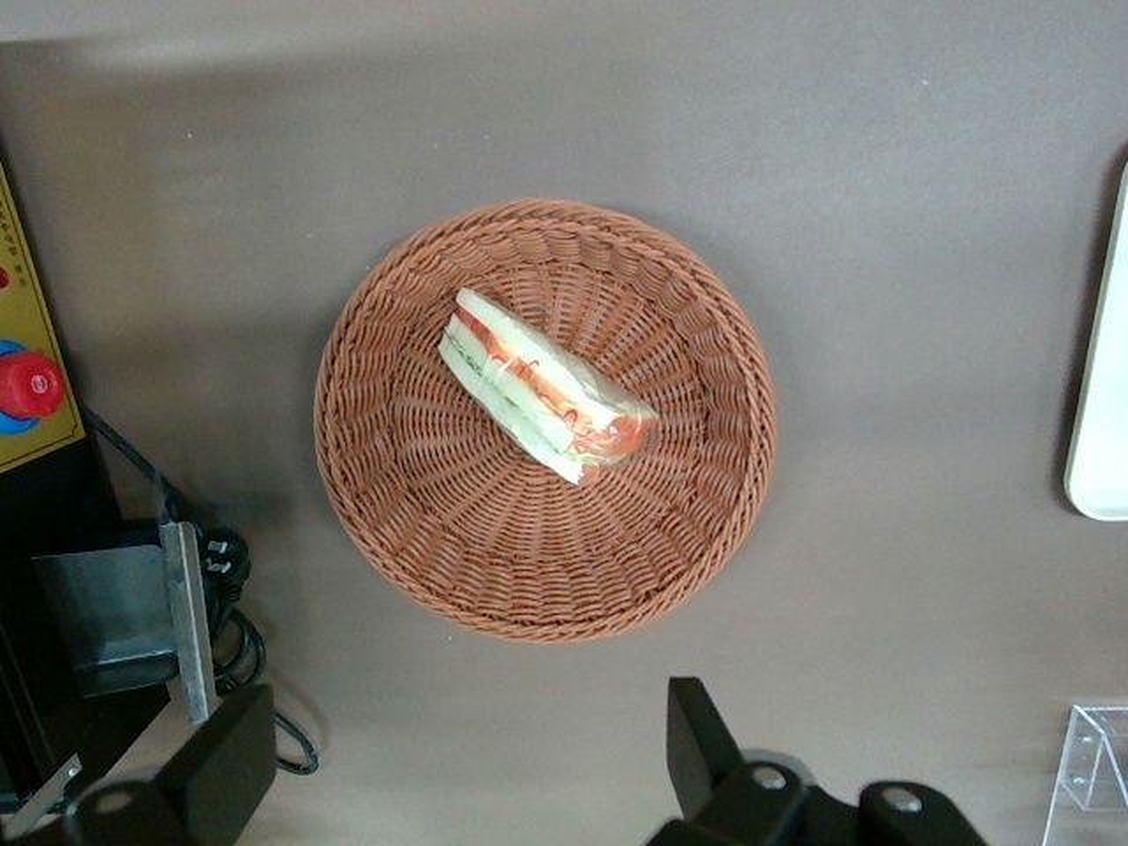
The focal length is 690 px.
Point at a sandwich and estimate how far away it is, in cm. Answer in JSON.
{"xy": [543, 388], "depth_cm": 37.5}
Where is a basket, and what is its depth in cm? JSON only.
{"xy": [388, 512], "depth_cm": 47.3}
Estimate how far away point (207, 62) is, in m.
0.42
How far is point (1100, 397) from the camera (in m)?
0.47
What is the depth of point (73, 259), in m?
0.46
